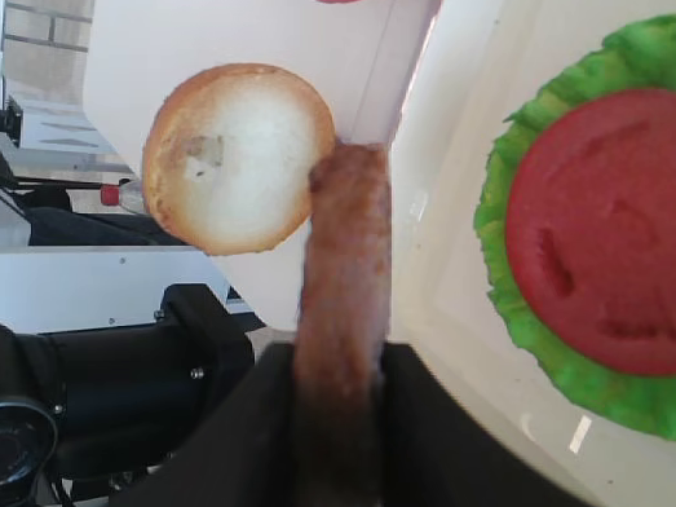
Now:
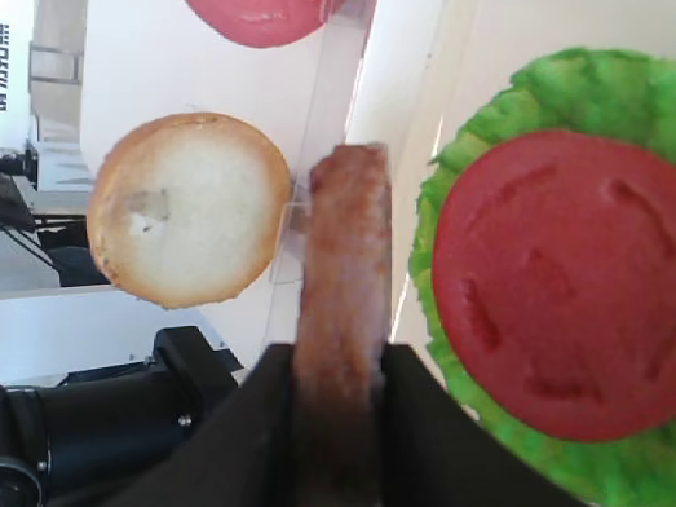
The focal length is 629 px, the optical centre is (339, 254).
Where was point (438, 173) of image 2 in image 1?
[513, 130]
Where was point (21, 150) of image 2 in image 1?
[1, 107]
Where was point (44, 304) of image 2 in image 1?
[26, 263]
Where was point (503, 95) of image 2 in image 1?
[591, 56]
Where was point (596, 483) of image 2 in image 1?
[657, 417]
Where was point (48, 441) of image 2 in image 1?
[63, 385]
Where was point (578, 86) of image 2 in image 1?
[672, 50]
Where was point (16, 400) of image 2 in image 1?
[29, 344]
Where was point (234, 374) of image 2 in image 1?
[249, 334]
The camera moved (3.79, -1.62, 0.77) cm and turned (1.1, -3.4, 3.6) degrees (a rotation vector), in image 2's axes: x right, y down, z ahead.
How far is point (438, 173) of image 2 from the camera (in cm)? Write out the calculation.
Match in image 1: (513, 130)
Lens distortion: small
With the camera's turn undone = (513, 130) rotated by (-1.1, 3.4, -3.6) degrees = (545, 128)
Parallax in x = 545 - 438 = 107 px
Pixels from centre = 545 - 339 = 206 px
Depth = (focal length * move right - pixels from centre * move ahead) / parallax = (629 * 3.79 - 206 * 0.77) / 107 = (2383.91 - 158.62) / 107 = 2225.29 / 107 = 20.8 cm
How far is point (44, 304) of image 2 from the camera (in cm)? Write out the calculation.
Match in image 1: (26, 263)
Lens distortion: small
With the camera's turn undone = (26, 263) rotated by (-1.1, 3.4, -3.6) degrees = (73, 293)
Parallax in x = 73 - 44 = 29 px
Pixels from centre = 73 - 339 = -266 px
Depth = (focal length * move right - pixels from centre * move ahead) / parallax = (629 * 3.79 - (-266) * 0.77) / 29 = (2383.91 - (-204.82)) / 29 = 2588.73 / 29 = 89.3 cm
